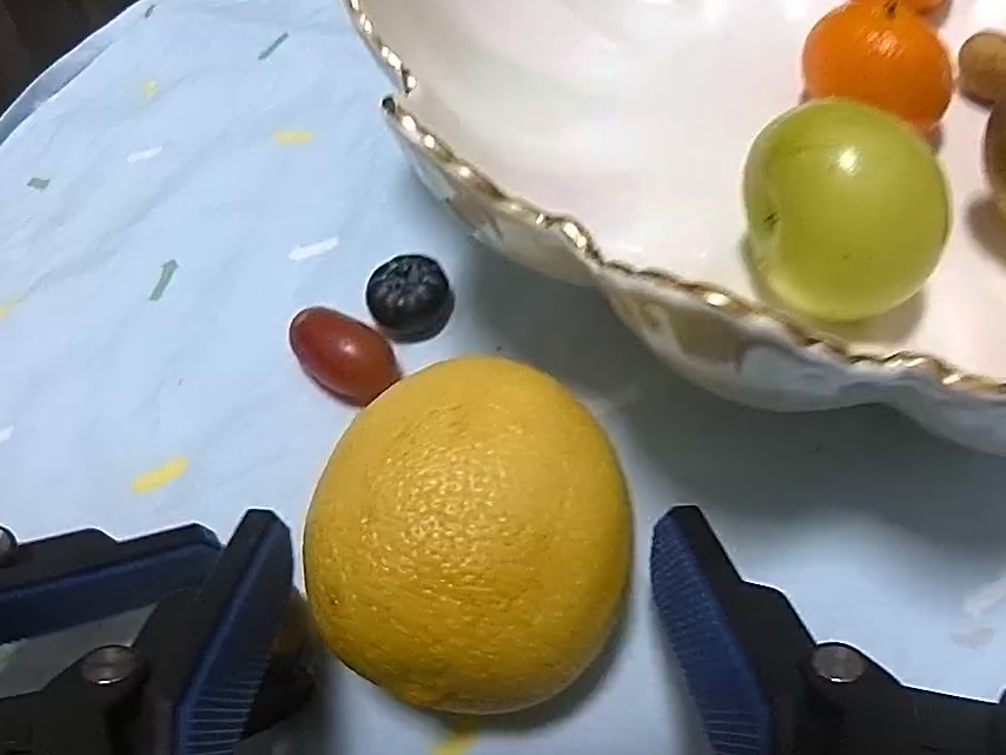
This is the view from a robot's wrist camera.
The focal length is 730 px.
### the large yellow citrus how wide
Looks like 50 millimeters.

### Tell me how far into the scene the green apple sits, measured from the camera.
About 125 millimeters.

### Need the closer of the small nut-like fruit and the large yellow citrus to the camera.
The large yellow citrus is closest.

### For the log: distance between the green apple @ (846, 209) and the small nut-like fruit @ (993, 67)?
Just about 124 millimeters.

